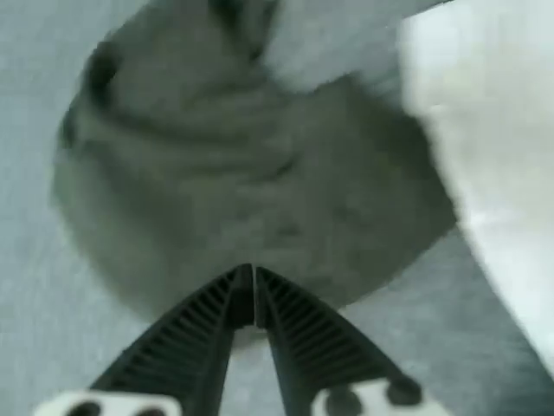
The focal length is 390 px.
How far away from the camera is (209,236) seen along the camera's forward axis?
0.928 ft

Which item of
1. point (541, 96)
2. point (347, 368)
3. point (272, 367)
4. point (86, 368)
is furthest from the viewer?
point (86, 368)

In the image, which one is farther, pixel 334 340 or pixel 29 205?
pixel 29 205

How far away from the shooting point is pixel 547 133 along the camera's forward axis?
227mm

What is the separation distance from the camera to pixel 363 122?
10.13 inches

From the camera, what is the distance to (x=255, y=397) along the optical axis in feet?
0.931

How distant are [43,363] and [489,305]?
357 millimetres

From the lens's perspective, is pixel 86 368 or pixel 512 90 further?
pixel 86 368

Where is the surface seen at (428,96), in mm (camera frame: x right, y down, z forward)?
(96, -70, 246)

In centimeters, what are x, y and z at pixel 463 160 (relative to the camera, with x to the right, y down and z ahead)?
(11.5, -2.9, 24.1)

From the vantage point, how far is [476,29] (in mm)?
237

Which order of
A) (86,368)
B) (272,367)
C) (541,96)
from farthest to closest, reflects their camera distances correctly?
(86,368)
(272,367)
(541,96)

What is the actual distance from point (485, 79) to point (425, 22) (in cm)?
5.1

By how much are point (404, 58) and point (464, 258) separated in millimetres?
131

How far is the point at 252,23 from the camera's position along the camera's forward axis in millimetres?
266

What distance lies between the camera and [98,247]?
29.7 centimetres

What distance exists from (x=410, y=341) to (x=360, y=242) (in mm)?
70

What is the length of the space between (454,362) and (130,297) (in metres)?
0.226

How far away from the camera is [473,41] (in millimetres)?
238

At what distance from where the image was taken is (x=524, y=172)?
0.757 feet

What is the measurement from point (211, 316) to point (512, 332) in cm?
20.9

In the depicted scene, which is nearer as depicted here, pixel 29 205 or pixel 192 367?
pixel 192 367

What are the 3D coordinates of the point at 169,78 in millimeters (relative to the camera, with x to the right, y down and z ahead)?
(-77, -95, 286)
